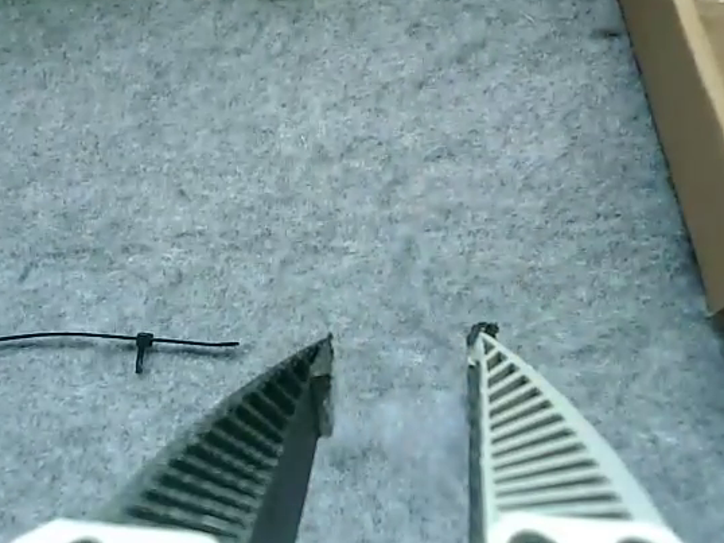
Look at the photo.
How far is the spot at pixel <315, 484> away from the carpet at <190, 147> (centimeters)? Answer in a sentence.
The estimated distance from the carpet at <190, 147> to the spot at pixel <315, 484> is 13.6 centimeters.
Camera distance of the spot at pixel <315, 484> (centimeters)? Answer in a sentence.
In camera coordinates, the spot at pixel <315, 484> has a depth of 18.7 centimeters.
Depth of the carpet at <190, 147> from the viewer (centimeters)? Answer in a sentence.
The distance from the camera to the carpet at <190, 147> is 23.8 centimeters.
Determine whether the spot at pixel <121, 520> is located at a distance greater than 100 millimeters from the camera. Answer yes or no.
No
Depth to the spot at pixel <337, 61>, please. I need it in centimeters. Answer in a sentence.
The spot at pixel <337, 61> has a depth from the camera of 24.0 centimeters.
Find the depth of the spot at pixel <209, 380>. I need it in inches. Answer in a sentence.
From where the picture was taken, the spot at pixel <209, 380> is about 8.0 inches away.
